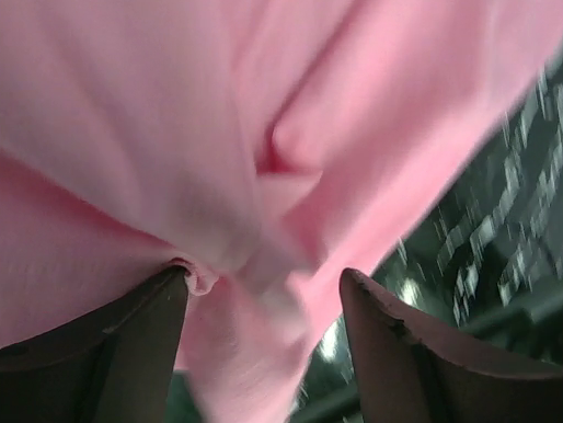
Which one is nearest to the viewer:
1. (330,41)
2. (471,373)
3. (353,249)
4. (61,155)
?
(471,373)

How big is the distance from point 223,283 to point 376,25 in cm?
11.0

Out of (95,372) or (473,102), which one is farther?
(473,102)

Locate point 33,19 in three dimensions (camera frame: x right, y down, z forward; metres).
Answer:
(-0.062, -0.048, 0.105)

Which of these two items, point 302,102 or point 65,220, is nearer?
point 65,220

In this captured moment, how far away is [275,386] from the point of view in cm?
17.5

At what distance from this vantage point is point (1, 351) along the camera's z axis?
7.4 cm

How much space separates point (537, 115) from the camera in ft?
0.816

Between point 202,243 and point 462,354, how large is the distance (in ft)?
0.297

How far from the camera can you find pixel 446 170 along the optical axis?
0.204m

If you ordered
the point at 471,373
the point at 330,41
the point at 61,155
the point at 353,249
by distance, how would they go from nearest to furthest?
the point at 471,373 < the point at 61,155 < the point at 330,41 < the point at 353,249

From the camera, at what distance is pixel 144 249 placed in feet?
0.457

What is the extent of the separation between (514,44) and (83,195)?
0.645 ft

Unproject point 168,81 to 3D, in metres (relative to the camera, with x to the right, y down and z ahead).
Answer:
(-0.033, -0.038, 0.125)

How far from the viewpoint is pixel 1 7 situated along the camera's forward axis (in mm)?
101

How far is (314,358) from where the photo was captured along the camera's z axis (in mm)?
224

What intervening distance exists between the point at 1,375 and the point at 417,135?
168 mm

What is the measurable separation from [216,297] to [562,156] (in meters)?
0.256

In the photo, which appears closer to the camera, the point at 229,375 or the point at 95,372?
the point at 95,372

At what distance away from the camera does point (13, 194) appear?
118 millimetres

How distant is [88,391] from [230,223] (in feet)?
0.262

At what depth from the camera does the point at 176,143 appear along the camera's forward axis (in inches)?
5.16

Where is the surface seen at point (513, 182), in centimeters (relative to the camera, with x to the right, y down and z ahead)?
(14.1, -1.8, 26.5)
